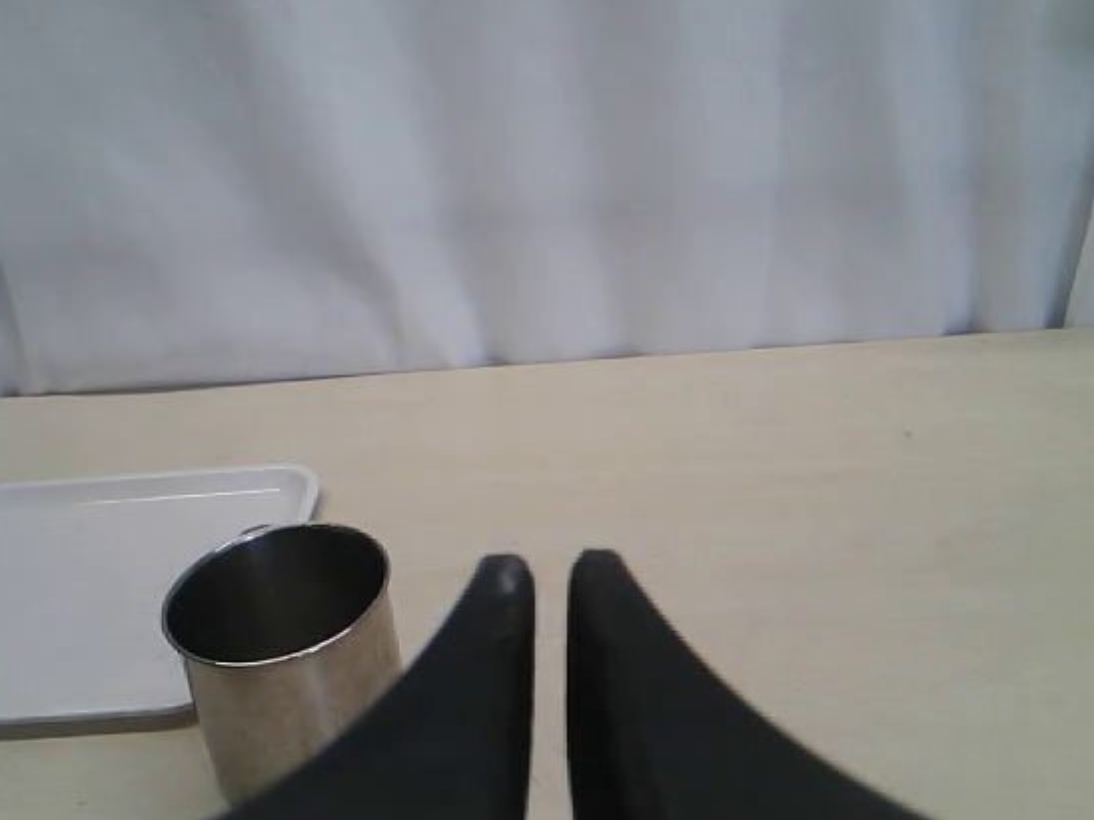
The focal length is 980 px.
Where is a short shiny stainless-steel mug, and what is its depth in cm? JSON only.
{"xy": [282, 623], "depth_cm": 40.9}
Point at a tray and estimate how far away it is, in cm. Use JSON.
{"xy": [24, 589], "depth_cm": 51.6}
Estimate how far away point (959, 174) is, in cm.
65.1
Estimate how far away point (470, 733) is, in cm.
7.5
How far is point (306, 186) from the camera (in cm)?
66.8
